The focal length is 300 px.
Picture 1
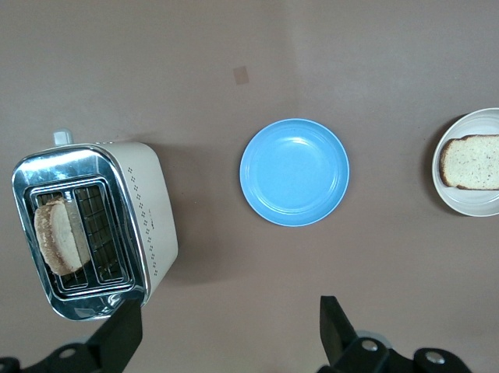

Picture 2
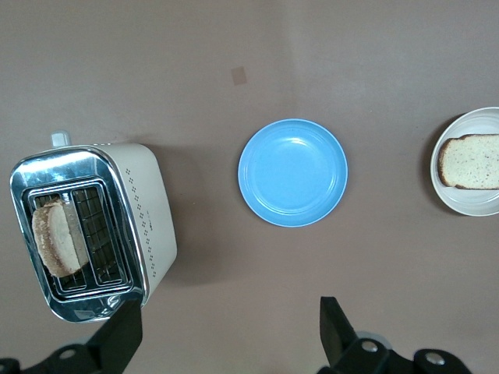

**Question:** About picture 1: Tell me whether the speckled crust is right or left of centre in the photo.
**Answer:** right

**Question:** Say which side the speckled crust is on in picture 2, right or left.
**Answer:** right

